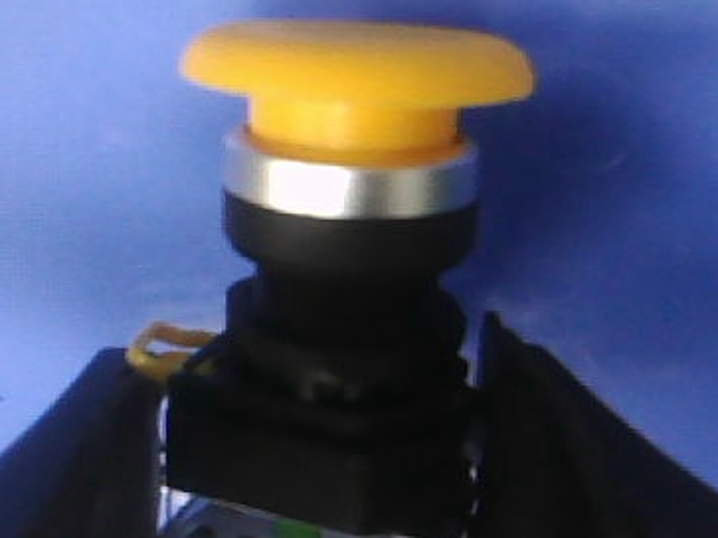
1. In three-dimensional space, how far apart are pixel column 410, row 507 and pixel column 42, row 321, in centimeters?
8.1 cm
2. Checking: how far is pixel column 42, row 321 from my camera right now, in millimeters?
That's 161 mm.
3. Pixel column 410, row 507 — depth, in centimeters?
10.7 cm from the camera.
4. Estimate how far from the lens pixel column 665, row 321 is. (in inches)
5.6 in, roughly.
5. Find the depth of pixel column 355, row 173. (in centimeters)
9.7 cm from the camera.
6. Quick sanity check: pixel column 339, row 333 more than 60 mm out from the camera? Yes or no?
Yes.
